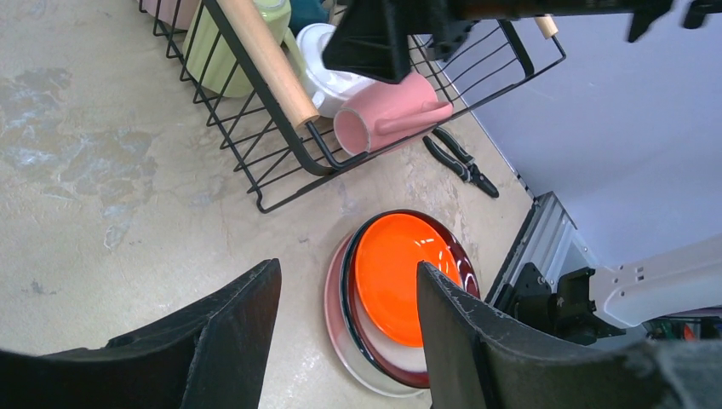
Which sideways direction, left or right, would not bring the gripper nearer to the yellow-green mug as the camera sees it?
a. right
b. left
a.
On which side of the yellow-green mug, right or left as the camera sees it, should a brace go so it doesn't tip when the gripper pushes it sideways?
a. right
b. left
b.
